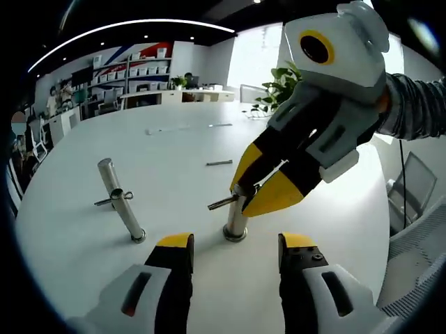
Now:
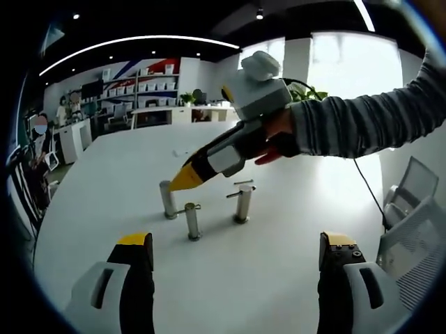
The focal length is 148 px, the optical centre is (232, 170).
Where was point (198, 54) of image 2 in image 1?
[192, 38]
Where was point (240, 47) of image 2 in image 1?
[235, 31]
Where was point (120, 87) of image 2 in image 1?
[111, 72]
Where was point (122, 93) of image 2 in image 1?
[113, 79]
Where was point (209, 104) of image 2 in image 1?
[201, 87]
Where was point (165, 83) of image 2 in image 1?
[157, 67]
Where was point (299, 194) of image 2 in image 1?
hidden
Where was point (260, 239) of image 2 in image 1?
[230, 246]
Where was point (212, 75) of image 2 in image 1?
[206, 59]
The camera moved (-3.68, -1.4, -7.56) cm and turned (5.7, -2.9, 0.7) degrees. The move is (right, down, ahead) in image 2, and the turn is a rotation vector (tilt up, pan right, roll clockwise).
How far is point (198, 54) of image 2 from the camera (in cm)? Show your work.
Same point in image 1: (192, 38)
Lens distortion: too large to triangulate
Depth by eye: about 418.7 cm
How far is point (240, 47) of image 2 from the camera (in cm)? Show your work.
Same point in image 1: (235, 31)
Lens distortion: too large to triangulate
Depth by eye: about 342.5 cm
